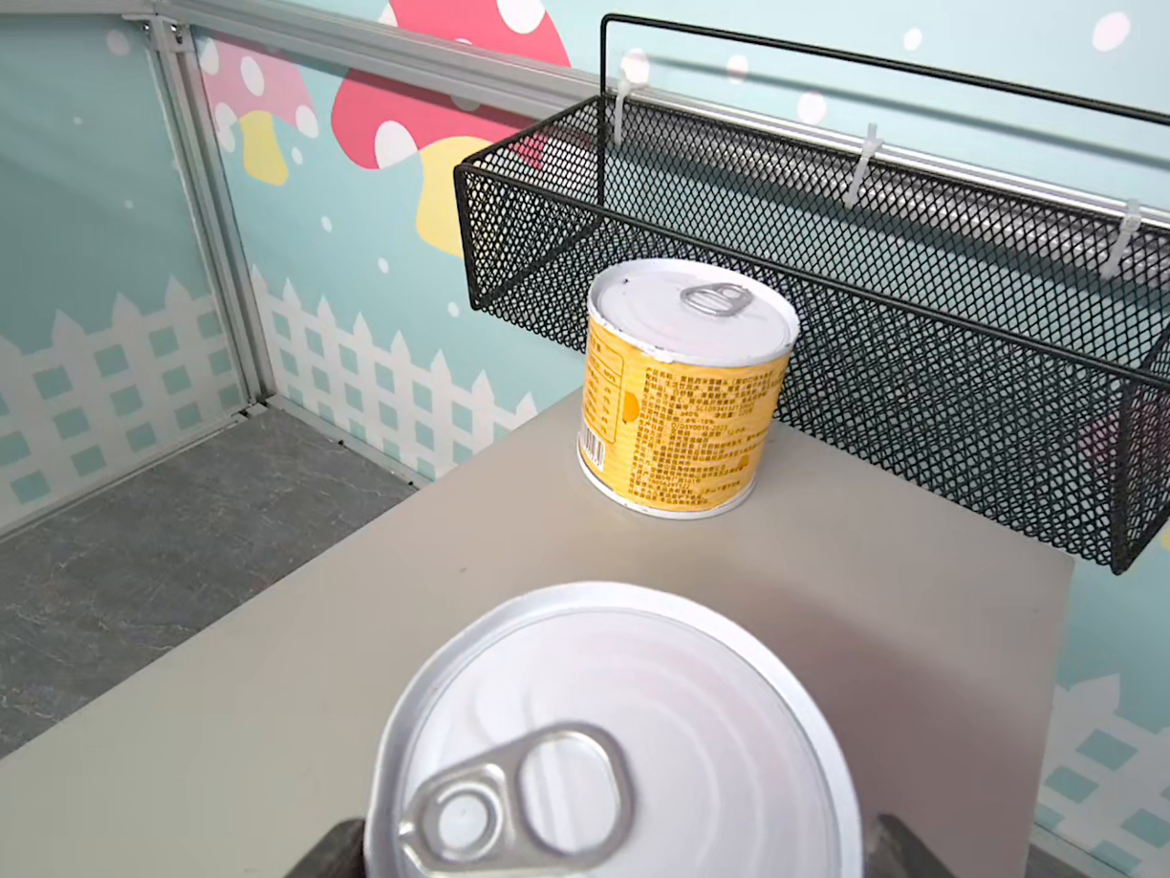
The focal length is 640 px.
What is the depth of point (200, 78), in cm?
68.6
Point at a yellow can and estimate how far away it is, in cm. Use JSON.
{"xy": [694, 334], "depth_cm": 21.5}
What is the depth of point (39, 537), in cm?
64.3
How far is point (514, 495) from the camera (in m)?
0.238
